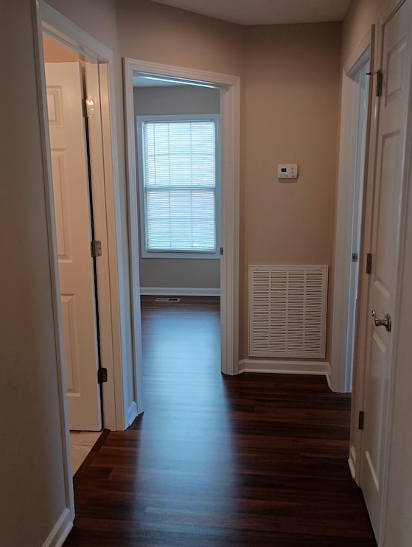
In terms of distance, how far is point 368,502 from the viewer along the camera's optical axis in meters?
2.13

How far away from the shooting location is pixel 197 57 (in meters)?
3.03

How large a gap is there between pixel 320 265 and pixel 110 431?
187 centimetres

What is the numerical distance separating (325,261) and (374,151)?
60.9 inches

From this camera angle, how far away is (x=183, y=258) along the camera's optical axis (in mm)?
6270

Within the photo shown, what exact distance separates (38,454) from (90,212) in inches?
51.6

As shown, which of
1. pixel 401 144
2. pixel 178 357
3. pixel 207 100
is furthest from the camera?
pixel 207 100

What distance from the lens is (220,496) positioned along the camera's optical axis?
7.49ft

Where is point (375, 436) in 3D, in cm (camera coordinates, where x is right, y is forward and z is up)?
(72, 204, -69)

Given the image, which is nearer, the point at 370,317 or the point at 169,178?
the point at 370,317

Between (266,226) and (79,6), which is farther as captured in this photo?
(266,226)

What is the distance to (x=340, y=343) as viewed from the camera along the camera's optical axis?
3373 millimetres

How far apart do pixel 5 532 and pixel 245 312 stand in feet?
7.84

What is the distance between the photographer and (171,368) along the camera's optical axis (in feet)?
12.6

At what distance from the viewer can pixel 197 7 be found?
287 centimetres

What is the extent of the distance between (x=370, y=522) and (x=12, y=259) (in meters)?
1.83

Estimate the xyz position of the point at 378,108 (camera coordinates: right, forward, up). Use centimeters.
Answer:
(73, 201, 69)

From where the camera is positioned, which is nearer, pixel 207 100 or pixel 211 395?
pixel 211 395

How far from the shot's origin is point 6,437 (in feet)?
5.18

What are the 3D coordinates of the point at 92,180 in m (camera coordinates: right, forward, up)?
(-0.62, 2.60, 0.50)

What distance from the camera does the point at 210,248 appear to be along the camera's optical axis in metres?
6.20

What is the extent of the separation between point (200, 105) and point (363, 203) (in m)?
4.13

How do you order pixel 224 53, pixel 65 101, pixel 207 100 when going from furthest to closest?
pixel 207 100 → pixel 224 53 → pixel 65 101
